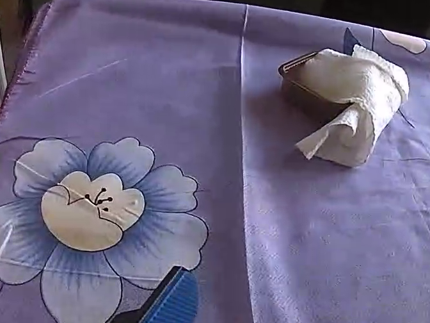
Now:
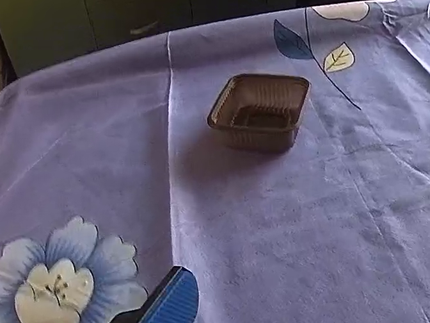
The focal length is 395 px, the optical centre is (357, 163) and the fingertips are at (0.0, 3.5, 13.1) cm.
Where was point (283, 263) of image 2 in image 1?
[344, 234]
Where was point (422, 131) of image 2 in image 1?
out of view
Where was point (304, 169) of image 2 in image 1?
[366, 161]
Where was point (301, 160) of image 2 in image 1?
[363, 153]
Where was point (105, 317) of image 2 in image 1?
[155, 242]
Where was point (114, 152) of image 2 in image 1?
[180, 92]
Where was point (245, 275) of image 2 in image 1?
[309, 236]
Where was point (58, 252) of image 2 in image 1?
[105, 165]
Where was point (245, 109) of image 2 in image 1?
[314, 96]
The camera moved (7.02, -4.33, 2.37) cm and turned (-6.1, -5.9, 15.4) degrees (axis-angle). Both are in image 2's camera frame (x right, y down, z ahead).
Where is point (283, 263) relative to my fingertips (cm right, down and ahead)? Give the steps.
In image 1: (344, 234)
Lens distortion: small
With the camera's turn undone = (344, 234) rotated by (6.1, 5.9, -15.4) degrees = (398, 187)
Parallax in x = 398 - 283 = 115 px
Pixels from centre = 398 - 357 = 41 px
Depth = (focal length * move right - pixels from centre * move ahead) / parallax = (395 * 7.02 - 41 * 2.37) / 115 = (2772.9 - 97.17) / 115 = 2675.73 / 115 = 23.3 cm
Right of the camera: about -4.5 cm
Down from the camera: about 6.0 cm
Offset = (right, down, depth) - fingertips = (-4.5, 6.0, 23.3) - (0.0, 3.5, 13.1) = (-4.5, 2.5, 10.2) cm
Between the fingers? no
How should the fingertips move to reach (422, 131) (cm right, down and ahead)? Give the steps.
In image 1: out of view, so can't triangulate
Depth by eye: about 31.5 cm
Right of the camera = (x - centre x) * depth / focal length = (422 - 357) * 31.5 / 395 = 5.2 cm
Down from the camera = (y - centre y) * depth / focal length = (131 - 163) * 31.5 / 395 = -2.6 cm
Offset = (right, down, depth) - fingertips = (5.2, -2.6, 31.5) - (0.0, 3.5, 13.1) = (5.2, -6.1, 18.4) cm
Between the fingers? no
